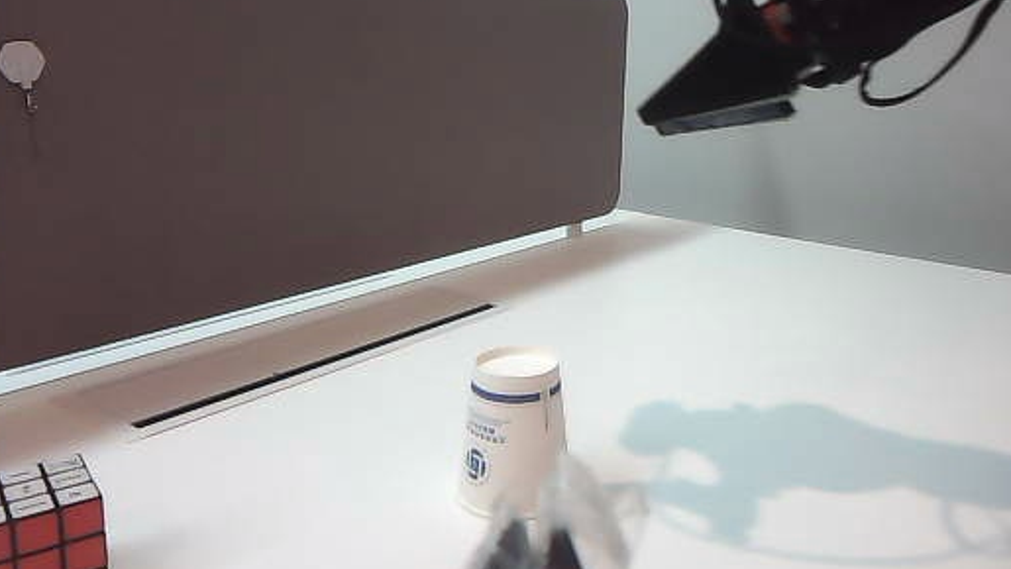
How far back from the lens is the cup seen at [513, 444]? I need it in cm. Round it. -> About 53 centimetres
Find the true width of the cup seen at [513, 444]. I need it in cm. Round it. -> About 6 centimetres
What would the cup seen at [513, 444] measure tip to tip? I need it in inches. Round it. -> About 4 inches
